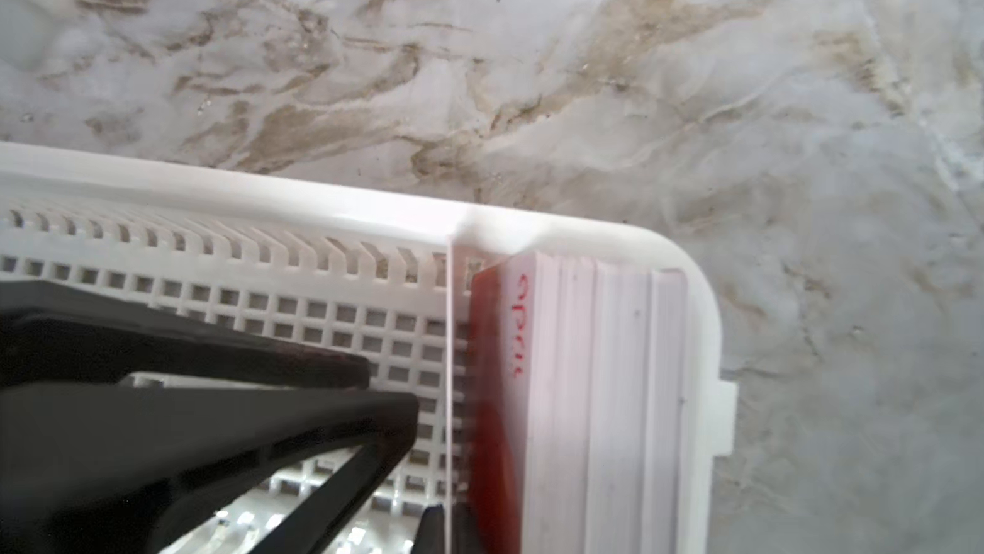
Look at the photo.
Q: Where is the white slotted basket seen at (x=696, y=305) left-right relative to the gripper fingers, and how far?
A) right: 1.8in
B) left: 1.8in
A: A) right: 1.8in
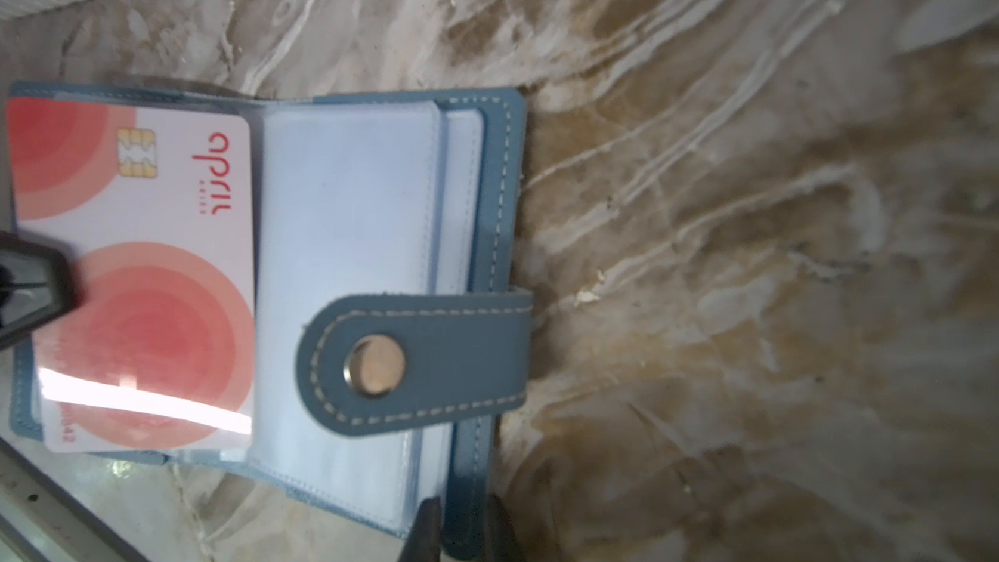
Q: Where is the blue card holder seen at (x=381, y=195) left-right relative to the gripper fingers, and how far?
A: left: 0.7in
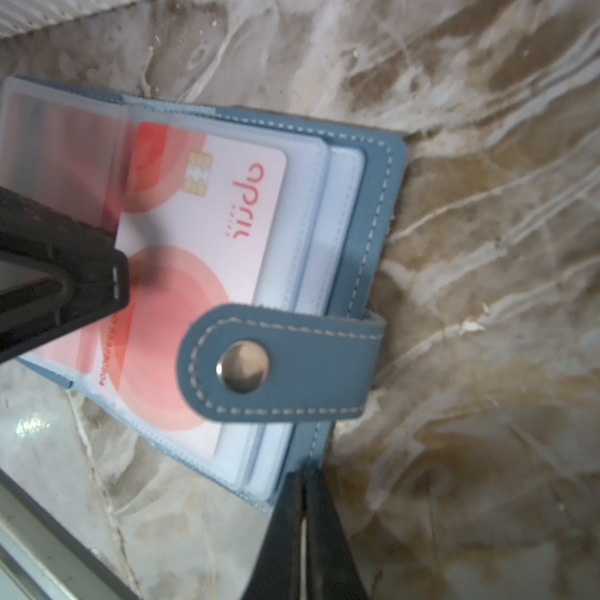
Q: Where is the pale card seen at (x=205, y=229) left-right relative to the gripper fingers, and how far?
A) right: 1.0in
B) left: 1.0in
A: B) left: 1.0in
